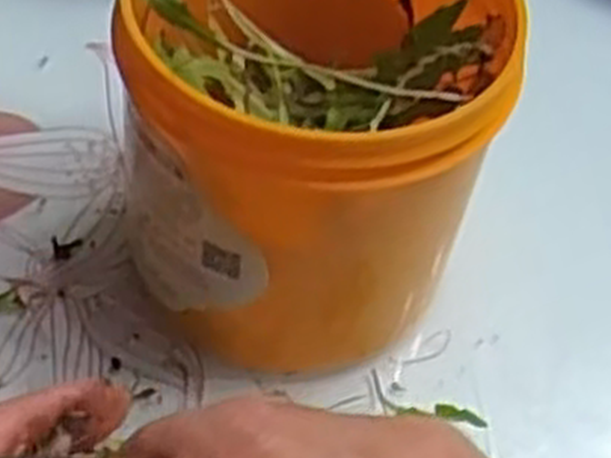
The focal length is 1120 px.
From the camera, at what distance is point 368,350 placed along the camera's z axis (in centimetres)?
40.0

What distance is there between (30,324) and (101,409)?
16.2cm

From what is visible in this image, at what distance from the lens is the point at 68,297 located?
15.89 inches

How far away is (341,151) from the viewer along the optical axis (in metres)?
0.300

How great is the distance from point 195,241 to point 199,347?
5.8 centimetres

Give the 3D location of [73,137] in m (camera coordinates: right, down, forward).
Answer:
(-0.095, -0.037, 0.458)

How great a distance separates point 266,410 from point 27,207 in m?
0.212

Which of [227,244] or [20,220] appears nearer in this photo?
[227,244]

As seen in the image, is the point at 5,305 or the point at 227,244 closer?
the point at 227,244

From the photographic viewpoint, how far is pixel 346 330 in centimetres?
39.2

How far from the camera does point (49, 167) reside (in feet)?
1.454

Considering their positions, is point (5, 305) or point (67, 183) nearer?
point (5, 305)

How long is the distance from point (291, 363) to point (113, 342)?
0.206 feet

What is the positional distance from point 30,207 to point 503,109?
0.192 m

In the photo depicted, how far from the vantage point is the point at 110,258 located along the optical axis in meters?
0.416

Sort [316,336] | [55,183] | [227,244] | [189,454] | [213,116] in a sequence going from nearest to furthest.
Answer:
[189,454] < [213,116] < [227,244] < [316,336] < [55,183]

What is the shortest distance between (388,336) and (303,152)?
12.5 cm

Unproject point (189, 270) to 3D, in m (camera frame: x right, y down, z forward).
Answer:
(-0.037, 0.013, 0.358)

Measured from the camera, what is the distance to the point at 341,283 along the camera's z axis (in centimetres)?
37.5

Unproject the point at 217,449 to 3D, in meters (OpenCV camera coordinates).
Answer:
(-0.019, 0.048, 0.241)

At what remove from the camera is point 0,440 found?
226 mm

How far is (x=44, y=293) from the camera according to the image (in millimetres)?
402

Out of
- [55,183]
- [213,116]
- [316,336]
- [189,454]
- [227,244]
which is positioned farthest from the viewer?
[55,183]
